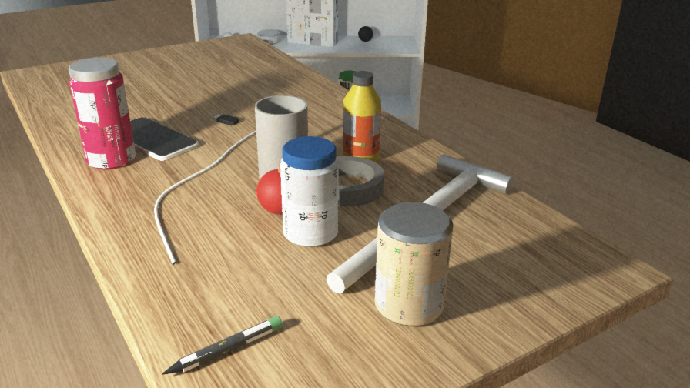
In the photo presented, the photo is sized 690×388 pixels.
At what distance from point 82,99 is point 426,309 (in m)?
0.56

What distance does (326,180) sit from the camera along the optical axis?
744mm

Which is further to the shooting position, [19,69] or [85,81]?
[19,69]

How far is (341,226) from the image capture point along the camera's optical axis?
830 millimetres

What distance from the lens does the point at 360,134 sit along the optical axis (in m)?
0.95

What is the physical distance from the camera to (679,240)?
86.01 inches

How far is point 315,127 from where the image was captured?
3.599 ft

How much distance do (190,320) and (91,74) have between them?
405 millimetres

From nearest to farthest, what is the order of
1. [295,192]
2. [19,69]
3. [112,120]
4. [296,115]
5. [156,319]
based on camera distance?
[156,319], [295,192], [296,115], [112,120], [19,69]

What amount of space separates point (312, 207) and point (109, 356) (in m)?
1.17

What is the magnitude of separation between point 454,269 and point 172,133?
21.15 inches

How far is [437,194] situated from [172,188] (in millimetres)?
367

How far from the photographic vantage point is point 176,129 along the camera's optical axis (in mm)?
1083

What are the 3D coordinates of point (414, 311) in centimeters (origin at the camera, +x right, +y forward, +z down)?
(7.0, 65.3, 11.8)

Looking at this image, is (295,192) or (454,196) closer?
(295,192)

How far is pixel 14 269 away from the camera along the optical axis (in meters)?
2.00

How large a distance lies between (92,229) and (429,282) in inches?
17.42

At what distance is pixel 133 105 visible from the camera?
1.17 meters

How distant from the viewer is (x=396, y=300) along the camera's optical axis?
0.65 metres

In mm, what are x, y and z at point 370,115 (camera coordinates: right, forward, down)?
(36, 941, -113)

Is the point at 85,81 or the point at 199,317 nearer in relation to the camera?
the point at 199,317

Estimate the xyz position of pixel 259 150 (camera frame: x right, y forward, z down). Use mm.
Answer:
(-120, 903, -61)

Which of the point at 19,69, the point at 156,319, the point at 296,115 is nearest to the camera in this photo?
the point at 156,319
